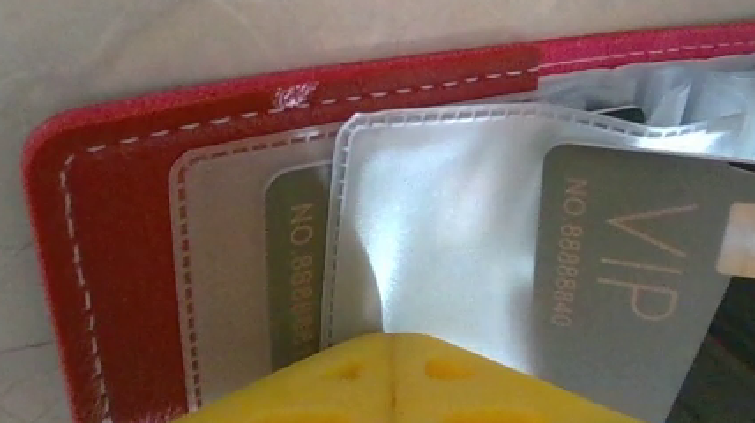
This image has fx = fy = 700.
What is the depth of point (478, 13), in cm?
8.1
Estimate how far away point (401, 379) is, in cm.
7.6
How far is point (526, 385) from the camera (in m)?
0.07
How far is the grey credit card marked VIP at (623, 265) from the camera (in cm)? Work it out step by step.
Real size ≈ 2.4 cm
Opposite edges: (538, 233), (718, 302)
Apparent size = √((718 − 538)² + (302 − 233)²) = 193 px
Depth = focal length × real size ÷ apparent size = 700 × 2.4 ÷ 193 = 8.7 cm
